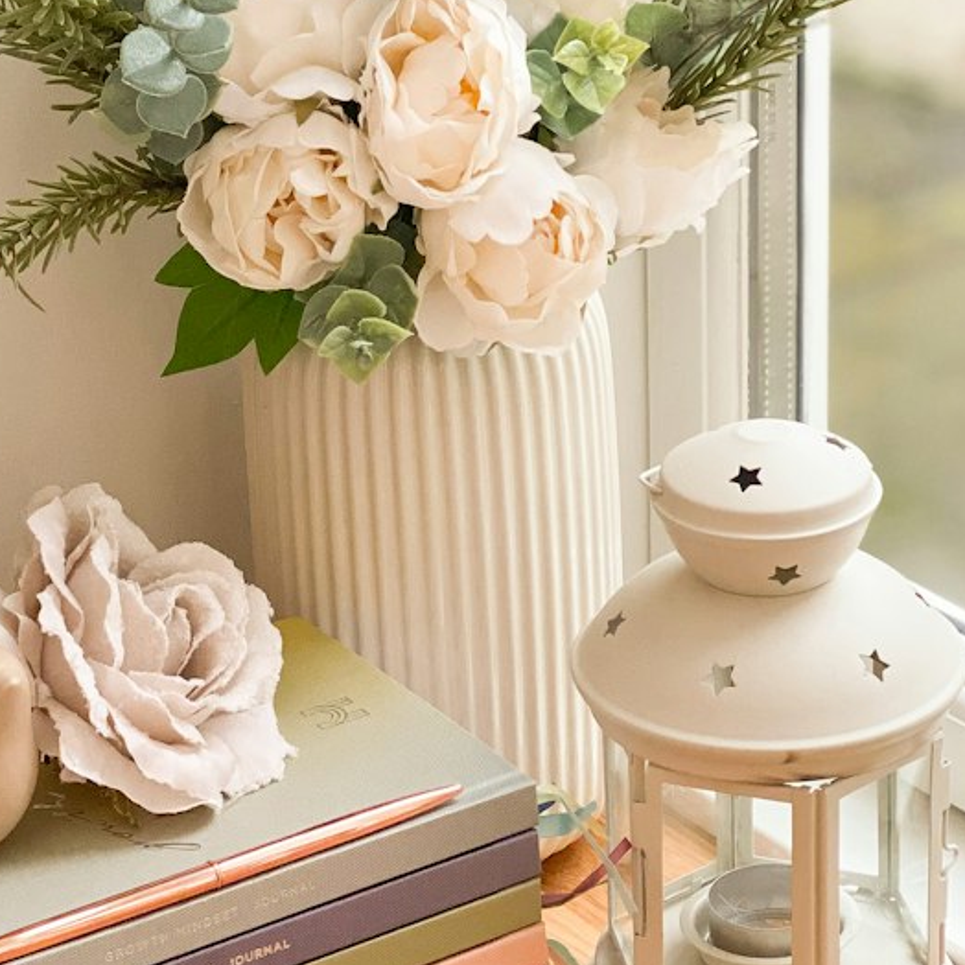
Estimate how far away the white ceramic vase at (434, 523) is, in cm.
115.1
